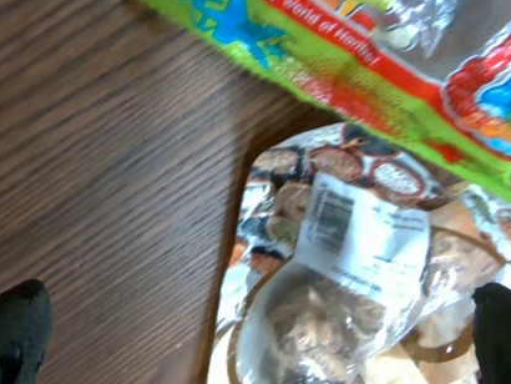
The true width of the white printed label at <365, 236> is 2 inches.
